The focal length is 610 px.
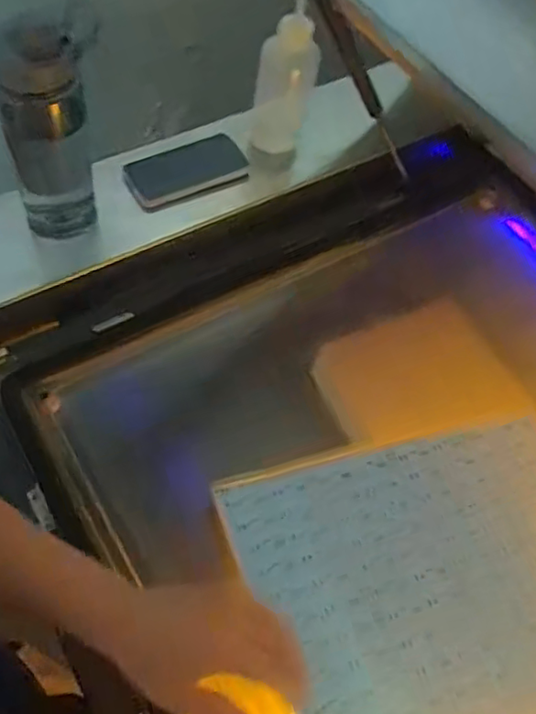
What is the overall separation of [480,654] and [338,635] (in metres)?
0.126

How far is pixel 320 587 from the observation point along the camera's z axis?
0.561 metres

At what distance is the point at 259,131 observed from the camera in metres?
0.854

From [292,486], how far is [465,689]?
226 millimetres

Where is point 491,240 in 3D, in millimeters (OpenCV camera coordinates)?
(320, -169, 915)

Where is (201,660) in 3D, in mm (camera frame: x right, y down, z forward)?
(-50, 224, 445)

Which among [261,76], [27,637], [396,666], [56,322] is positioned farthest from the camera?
[261,76]

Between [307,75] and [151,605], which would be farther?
[307,75]

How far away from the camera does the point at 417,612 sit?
56.9 centimetres

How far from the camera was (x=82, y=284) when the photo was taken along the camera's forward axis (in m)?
0.705

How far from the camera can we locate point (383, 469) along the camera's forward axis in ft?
2.172

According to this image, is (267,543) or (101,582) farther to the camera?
(267,543)

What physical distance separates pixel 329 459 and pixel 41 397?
0.327 metres

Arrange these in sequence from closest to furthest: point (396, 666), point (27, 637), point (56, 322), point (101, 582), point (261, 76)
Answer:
1. point (27, 637)
2. point (101, 582)
3. point (396, 666)
4. point (56, 322)
5. point (261, 76)

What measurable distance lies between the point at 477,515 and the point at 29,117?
0.610m

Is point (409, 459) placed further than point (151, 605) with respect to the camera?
Yes

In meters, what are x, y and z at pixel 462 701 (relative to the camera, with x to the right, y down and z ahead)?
(0.160, 0.288, 0.525)

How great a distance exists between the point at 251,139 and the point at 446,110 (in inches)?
10.96

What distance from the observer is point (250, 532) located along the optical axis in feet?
1.906

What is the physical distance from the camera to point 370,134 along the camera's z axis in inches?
34.52

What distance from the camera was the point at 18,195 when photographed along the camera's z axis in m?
0.705

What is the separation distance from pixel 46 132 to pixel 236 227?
26.5 centimetres

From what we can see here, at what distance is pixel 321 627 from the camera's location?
54.0 centimetres
